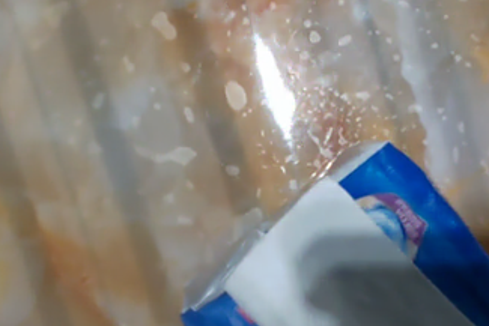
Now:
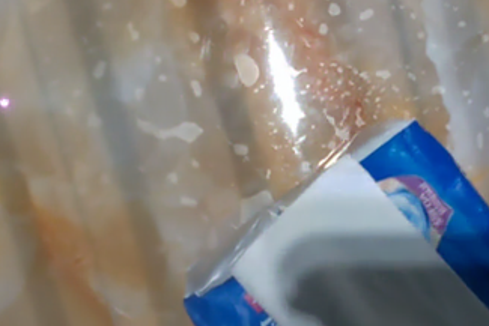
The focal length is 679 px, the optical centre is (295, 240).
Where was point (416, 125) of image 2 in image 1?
[389, 146]
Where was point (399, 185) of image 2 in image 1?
[377, 202]
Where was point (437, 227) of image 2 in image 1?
[413, 240]
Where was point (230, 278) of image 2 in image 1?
[223, 293]
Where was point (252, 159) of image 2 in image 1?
[243, 179]
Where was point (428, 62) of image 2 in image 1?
[404, 82]
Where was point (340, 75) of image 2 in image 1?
[323, 98]
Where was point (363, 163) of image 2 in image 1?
[341, 183]
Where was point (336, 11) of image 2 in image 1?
[316, 38]
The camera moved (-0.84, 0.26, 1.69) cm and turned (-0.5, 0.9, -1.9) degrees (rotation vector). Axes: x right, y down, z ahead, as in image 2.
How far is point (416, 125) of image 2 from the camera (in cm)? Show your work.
Same point in image 1: (389, 146)
Lens distortion: small
Corrected for the turn = (389, 146) rotated by (0.5, -0.9, 1.9) degrees = (381, 143)
Disparity in x = 381 − 416 = -35 px
Pixels from centre = 381 − 295 = 86 px
Depth = (focal length × move right − pixels from centre × move ahead) / disparity = (679 × (-0.84) − 86 × 1.69) / (-35) = (-570.36 − 145.34) / (-35) = -715.7 / (-35) = 20.4 cm
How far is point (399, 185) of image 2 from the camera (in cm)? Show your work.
Same point in image 1: (377, 202)
Lens distortion: small
Corrected for the turn = (377, 202) rotated by (0.5, -0.9, 1.9) degrees = (368, 199)
Disparity in x = 368 − 399 = -31 px
Pixels from centre = 368 − 295 = 73 px
Depth = (focal length × move right − pixels from centre × move ahead) / disparity = (679 × (-0.84) − 73 × 1.69) / (-31) = (-570.36 − 123.37) / (-31) = -693.73 / (-31) = 22.4 cm
